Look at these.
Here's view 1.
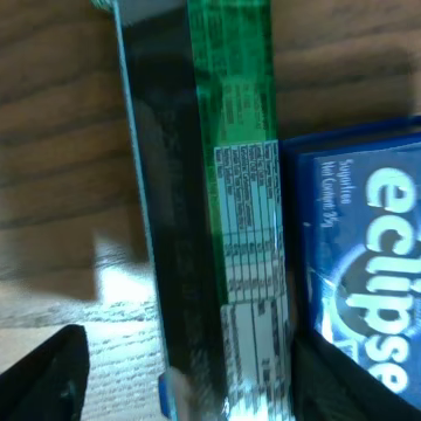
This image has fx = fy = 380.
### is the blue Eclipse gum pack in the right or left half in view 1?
Right.

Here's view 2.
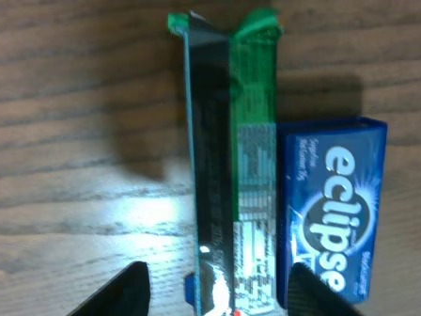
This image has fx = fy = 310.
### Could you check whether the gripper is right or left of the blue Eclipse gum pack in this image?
Left.

